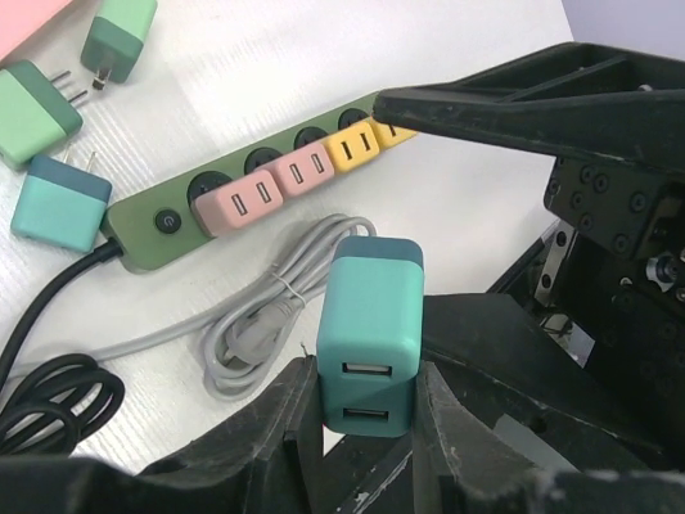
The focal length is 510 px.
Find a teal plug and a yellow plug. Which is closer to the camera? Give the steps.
Teal plug: at (373, 302), depth ≈ 12.8 cm
Yellow plug: at (352, 147), depth ≈ 34.4 cm
Depths: 12.8 < 34.4
Closer: teal plug
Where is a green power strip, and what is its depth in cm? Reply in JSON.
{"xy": [156, 230], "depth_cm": 31.0}
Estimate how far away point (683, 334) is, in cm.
15.5
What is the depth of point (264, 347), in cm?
34.7
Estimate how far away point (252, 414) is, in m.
0.099
